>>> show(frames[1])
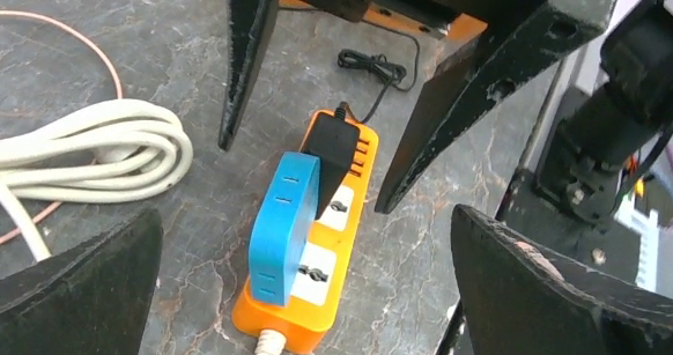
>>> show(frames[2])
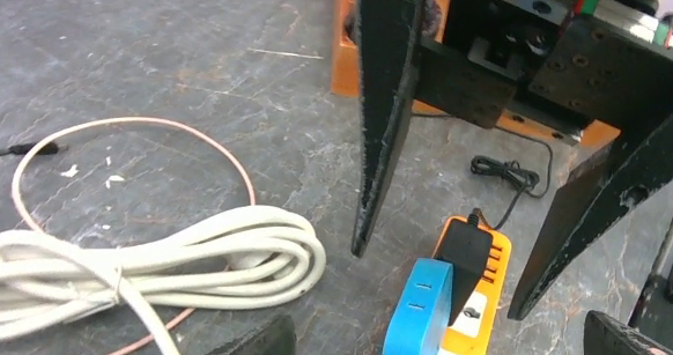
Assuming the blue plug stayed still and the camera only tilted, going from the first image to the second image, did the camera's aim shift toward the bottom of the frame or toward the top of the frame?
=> Toward the top of the frame
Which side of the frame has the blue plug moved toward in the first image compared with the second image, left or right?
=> Left
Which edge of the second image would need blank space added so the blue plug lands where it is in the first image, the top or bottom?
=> Bottom
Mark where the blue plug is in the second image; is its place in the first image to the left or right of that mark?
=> Left
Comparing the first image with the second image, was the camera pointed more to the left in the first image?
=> No
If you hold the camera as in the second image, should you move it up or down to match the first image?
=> Down
